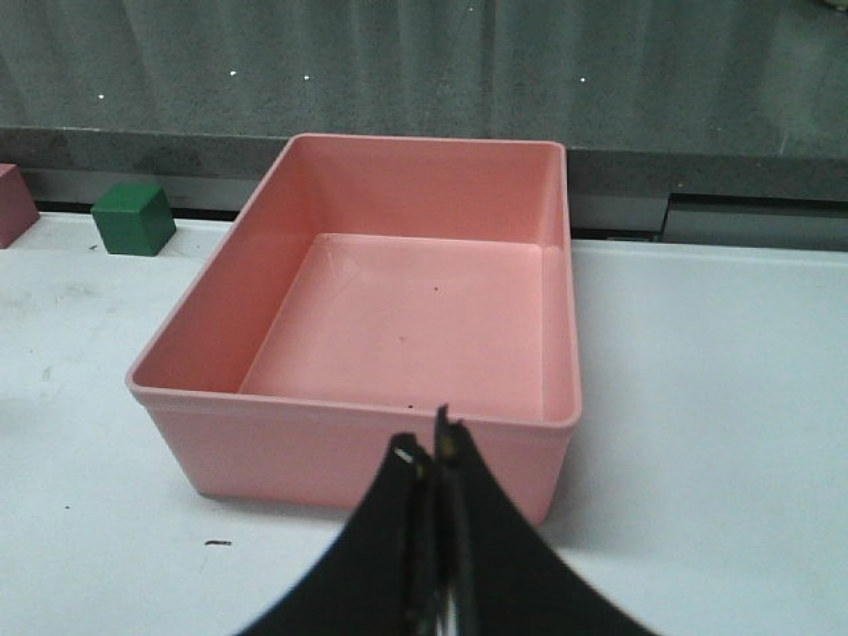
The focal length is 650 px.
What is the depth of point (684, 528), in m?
0.386
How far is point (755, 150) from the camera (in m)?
0.552
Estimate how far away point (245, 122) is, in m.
0.623
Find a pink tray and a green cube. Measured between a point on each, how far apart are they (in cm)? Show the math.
Pink tray: at (387, 281), depth ≈ 57.2 cm
Green cube: at (134, 217), depth ≈ 59.3 cm
Difference in the image plane ≈ 23.6 cm
Depth difference = 59.3 − 57.2 = 2.1 cm
Straight-line distance = √(difference in the image plane² + depth difference²) = √(23.6² + 2.1²) = 23.7 cm
